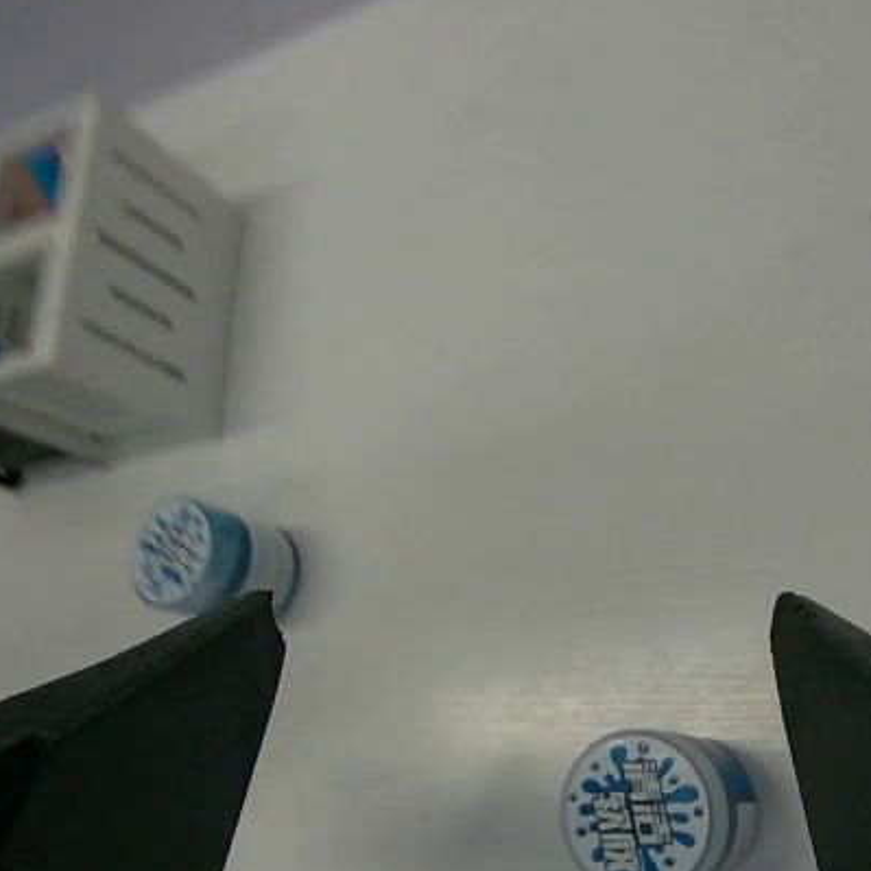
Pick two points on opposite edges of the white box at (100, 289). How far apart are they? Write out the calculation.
Real span ≈ 22.3 cm
Edge pixels: (65, 450), (136, 128)
Span in the image = √((136 − 65)² + (450 − 128)²) = 330 px
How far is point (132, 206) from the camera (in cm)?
54.4
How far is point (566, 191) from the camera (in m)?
0.515
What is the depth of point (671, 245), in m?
0.472
